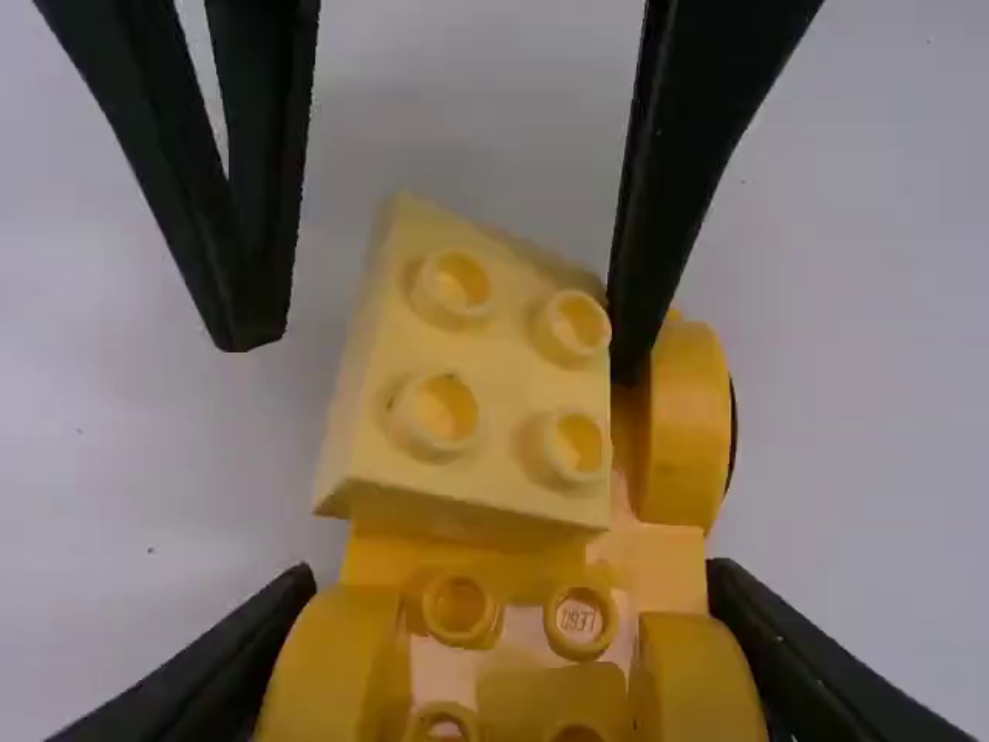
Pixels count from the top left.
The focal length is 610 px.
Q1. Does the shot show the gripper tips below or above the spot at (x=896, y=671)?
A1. above

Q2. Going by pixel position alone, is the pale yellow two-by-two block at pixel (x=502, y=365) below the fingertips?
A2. no

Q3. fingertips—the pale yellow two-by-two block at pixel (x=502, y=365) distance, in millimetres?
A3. 42 mm

